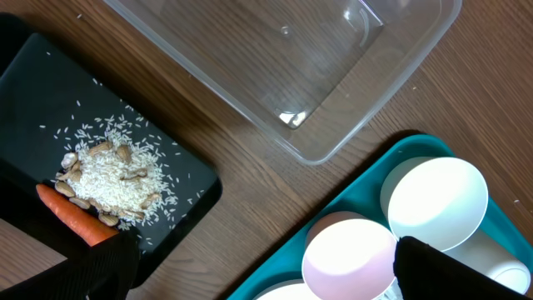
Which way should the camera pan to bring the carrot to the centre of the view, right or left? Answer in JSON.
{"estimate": "left"}
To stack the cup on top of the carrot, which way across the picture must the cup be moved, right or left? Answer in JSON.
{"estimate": "left"}
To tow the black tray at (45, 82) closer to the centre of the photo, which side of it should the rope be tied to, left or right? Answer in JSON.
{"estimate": "right"}
